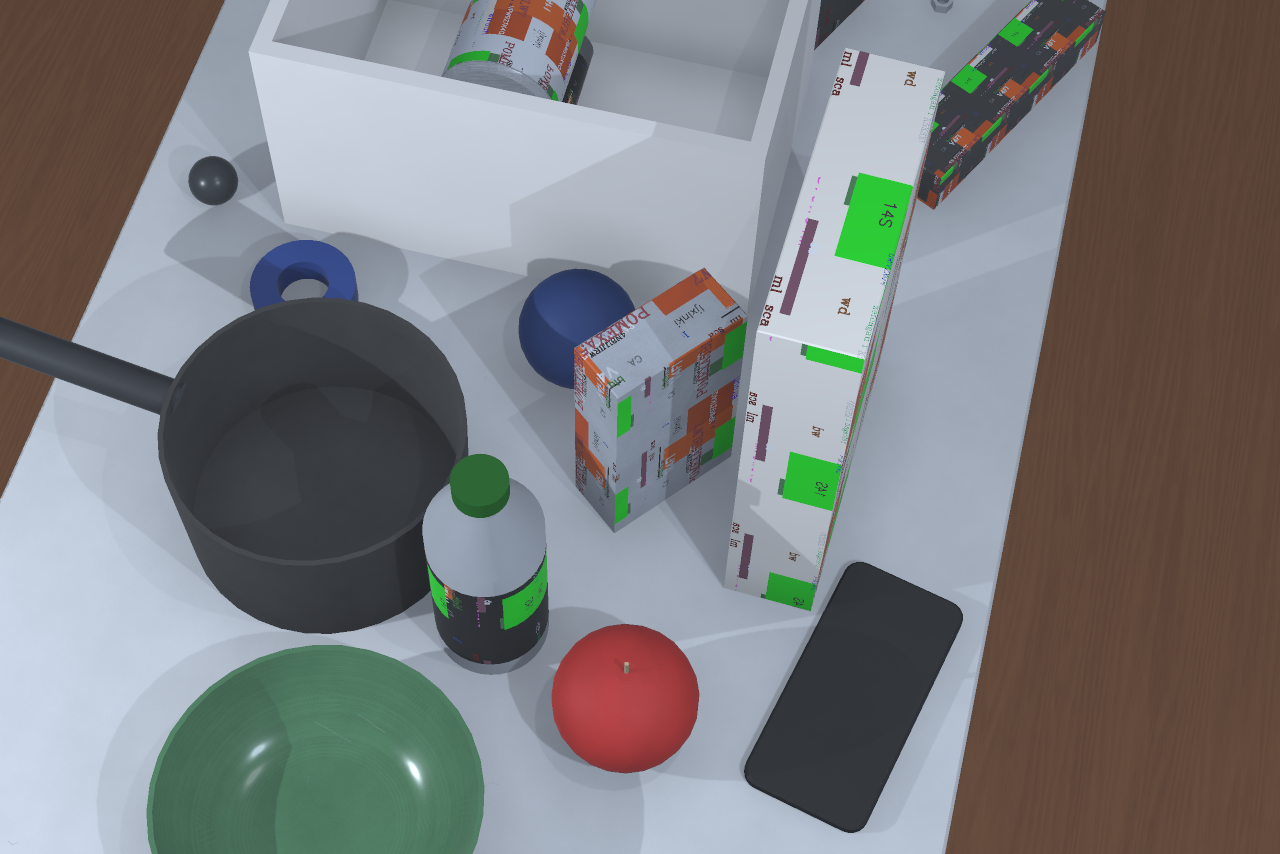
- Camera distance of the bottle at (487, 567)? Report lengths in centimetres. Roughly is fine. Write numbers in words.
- One hundred twelve centimetres
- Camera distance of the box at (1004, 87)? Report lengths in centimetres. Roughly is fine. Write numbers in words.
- One hundred forty centimetres
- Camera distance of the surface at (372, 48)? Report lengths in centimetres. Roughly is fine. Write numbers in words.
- One hundred forty-five centimetres
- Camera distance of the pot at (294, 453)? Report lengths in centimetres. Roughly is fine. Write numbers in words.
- One hundred twenty-nine centimetres
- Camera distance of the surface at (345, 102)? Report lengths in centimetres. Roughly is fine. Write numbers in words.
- One hundred twenty-five centimetres
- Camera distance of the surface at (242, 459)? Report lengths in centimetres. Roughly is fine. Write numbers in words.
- One hundred twenty-nine centimetres
